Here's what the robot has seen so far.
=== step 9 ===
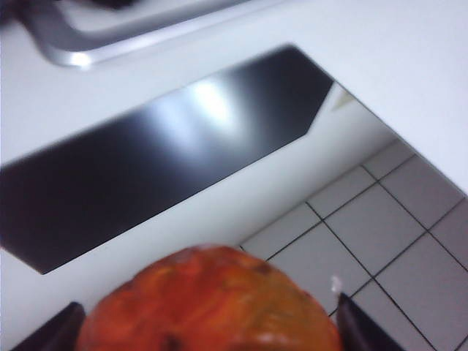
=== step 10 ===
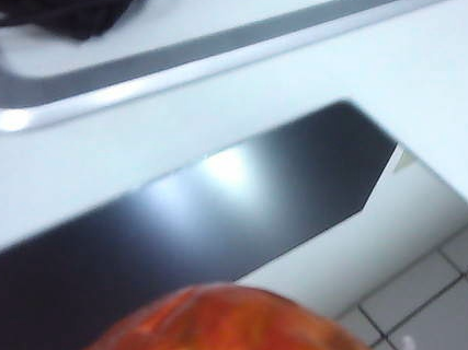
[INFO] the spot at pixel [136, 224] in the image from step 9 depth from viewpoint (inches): 6.0
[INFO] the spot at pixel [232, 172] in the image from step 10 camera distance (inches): 7.6
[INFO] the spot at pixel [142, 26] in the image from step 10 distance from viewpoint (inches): 9.9
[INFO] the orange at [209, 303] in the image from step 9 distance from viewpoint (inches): 2.9
